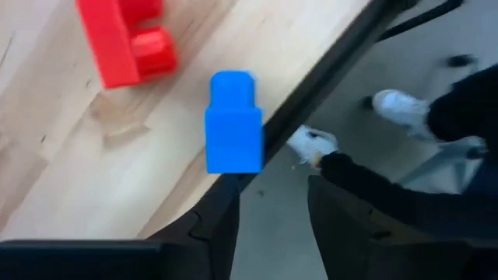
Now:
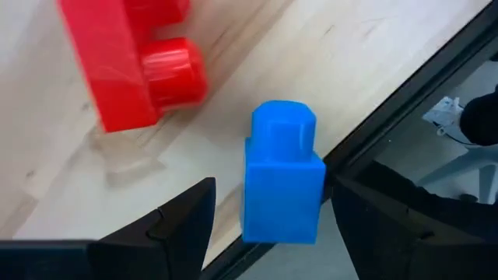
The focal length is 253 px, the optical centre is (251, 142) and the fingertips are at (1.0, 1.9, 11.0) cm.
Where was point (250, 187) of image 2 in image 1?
[210, 131]
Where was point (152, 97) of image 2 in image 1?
[137, 67]
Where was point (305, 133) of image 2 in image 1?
[247, 88]
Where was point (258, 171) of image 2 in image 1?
[215, 117]
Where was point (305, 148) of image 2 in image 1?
[247, 99]
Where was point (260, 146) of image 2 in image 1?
[216, 99]
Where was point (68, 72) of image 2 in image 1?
[76, 57]
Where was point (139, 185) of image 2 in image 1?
[129, 146]
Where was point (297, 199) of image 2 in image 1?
[242, 136]
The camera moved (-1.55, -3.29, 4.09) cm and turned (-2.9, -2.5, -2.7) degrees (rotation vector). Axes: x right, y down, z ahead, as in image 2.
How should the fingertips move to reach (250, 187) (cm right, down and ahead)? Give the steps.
In image 1: (210, 131)
Lens distortion: small
Without the rotation = (210, 131) rotated by (2.9, 2.5, 2.7) degrees = (222, 117)
Shift in y = 117 − 187 = -70 px
Pixels from centre = 117 − 142 = -25 px
Depth = (focal length × move down − pixels from centre × move ahead) / shift = (253 × (-3.29) − (-25) × 4.09) / (-70) = (-832.37 − (-102.25)) / (-70) = -730.12 / (-70) = 10.4 cm
Right of the camera = (x − centre x) × depth / focal length = (250 − 251) × 10.4 / 253 = 0.0 cm
Down from the camera = (y − centre y) × depth / focal length = (187 − 142) × 10.4 / 253 = 1.8 cm
From the fingertips = (right, down, depth) − fingertips = (0.0, 1.8, 10.4) − (1.0, 1.9, 11.0) = (-1.0, -0.1, -0.6) cm
Between the fingers? yes
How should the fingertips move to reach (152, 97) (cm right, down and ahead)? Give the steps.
In image 1: (137, 67)
Lens distortion: small
Without the rotation = (137, 67) rotated by (2.9, 2.5, 2.7) degrees = (152, 49)
Shift in y = 49 − 97 = -48 px
Pixels from centre = 49 − 142 = -93 px
Depth = (focal length × move down − pixels from centre × move ahead) / shift = (253 × (-3.29) − (-93) × 4.09) / (-48) = (-832.37 − (-380.37)) / (-48) = -452 / (-48) = 9.4 cm
Right of the camera = (x − centre x) × depth / focal length = (152 − 251) × 9.4 / 253 = -3.7 cm
Down from the camera = (y − centre y) × depth / focal length = (97 − 142) × 9.4 / 253 = -1.7 cm
From the fingertips = (right, down, depth) − fingertips = (-3.7, -1.7, 9.4) − (1.0, 1.9, 11.0) = (-4.7, -3.6, -1.6) cm
Between the fingers? no
